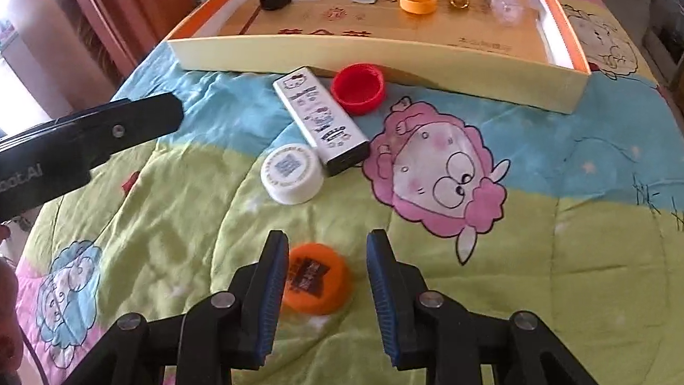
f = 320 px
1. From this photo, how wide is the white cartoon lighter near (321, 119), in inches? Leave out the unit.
1
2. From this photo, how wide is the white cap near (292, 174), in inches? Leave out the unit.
1
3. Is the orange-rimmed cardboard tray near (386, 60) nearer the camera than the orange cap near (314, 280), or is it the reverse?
orange cap
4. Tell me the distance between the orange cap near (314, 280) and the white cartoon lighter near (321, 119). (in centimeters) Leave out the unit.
9
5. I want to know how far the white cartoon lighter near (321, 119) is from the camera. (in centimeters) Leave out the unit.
17
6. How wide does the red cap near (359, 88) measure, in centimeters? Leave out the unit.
3
